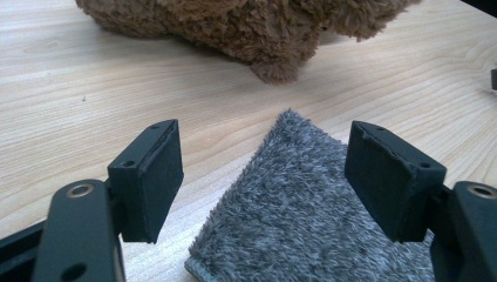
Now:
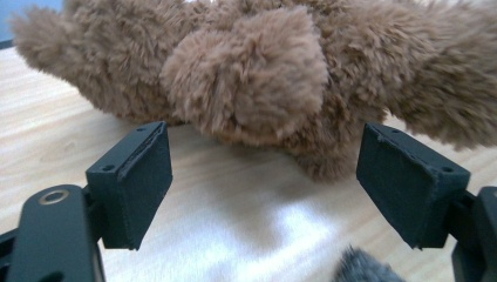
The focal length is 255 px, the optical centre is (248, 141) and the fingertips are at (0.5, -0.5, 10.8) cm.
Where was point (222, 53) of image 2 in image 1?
out of view
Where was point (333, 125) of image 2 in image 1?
[277, 22]
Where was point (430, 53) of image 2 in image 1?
out of view
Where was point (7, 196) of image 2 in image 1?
out of view
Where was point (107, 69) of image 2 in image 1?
out of view
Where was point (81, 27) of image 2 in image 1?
out of view
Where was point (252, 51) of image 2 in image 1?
out of view
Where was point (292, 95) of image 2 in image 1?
out of view
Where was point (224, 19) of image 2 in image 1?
out of view
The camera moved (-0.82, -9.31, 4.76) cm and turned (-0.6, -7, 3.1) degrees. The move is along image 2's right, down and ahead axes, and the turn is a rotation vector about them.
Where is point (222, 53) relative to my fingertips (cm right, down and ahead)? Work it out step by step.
Same point in image 1: out of view, so can't triangulate
Estimated depth ≈ 13.2 cm
Right of the camera = (x - centre x) · depth / focal length = (222 - 248) · 13.2 / 255 = -1.3 cm
Down from the camera = (y - centre y) · depth / focal length = (53 - 141) · 13.2 / 255 = -4.6 cm
Offset = (right, down, depth) - fingertips = (-1.3, -4.6, 13.2) - (0.5, -0.5, 10.8) = (-1.8, -4.1, 2.4) cm
Would the fingertips close on that exact spot? no
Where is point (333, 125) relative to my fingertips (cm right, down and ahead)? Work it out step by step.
Same point in image 1: (277, 22)
Lens distortion: small
Corrected for the turn = (277, 22) rotated by (0.6, 7, -3.1) degrees = (303, 14)
Shift in y = 14 - 125 = -111 px
Pixels from centre = 14 - 141 = -127 px
Depth = (focal length · move down - pixels from centre · move ahead) / shift = (255 · (-9.31) - (-127) · 4.76) / (-111) = (-2374.05 - (-604.52)) / (-111) = -1769.53 / (-111) = 15.9 cm
Right of the camera = (x - centre x) · depth / focal length = (333 - 248) · 15.9 / 255 = 5.3 cm
Down from the camera = (y - centre y) · depth / focal length = (125 - 141) · 15.9 / 255 = -1.0 cm
Offset = (right, down, depth) - fingertips = (5.3, -1.0, 15.9) - (0.5, -0.5, 10.8) = (4.8, -0.5, 5.1) cm
Would the fingertips close on that exact spot? no
